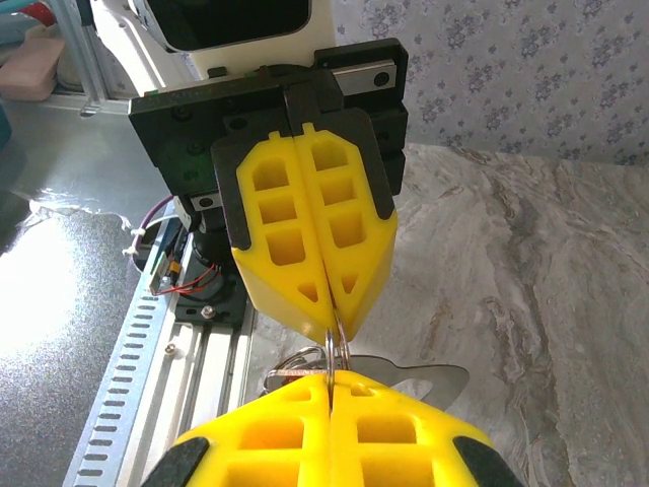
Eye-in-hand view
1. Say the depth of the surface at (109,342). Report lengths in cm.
38.5 centimeters
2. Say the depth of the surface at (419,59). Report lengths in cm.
60.9 centimeters
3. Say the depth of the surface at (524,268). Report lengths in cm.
50.8 centimeters
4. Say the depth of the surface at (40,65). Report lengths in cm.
63.3 centimeters
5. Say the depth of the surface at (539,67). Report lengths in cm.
62.0 centimeters
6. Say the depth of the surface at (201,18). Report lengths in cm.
11.6 centimeters
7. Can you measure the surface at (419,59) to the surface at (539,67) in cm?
19.4 centimeters
